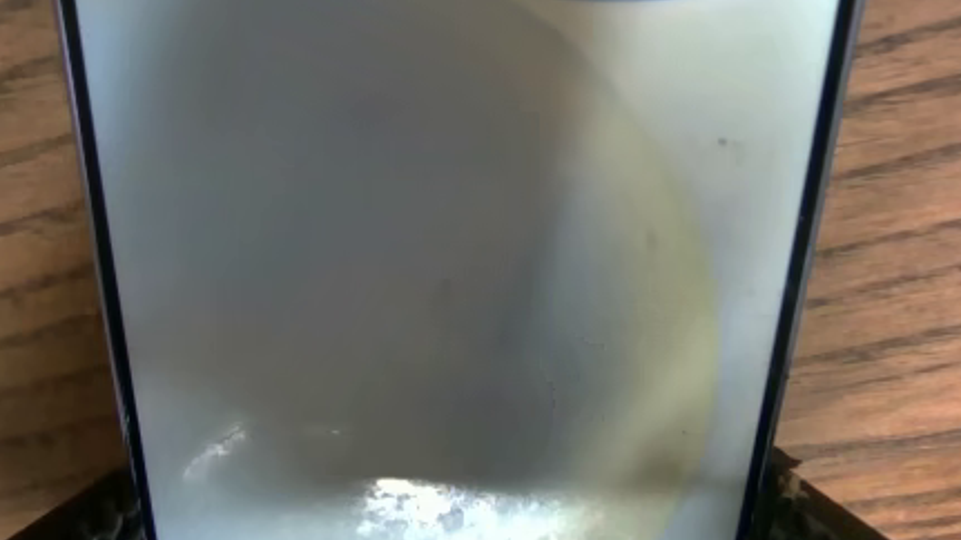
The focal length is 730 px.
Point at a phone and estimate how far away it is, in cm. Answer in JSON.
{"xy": [455, 72], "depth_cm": 6.8}
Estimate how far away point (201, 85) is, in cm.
6.9
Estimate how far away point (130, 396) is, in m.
0.08
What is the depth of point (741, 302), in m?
0.08
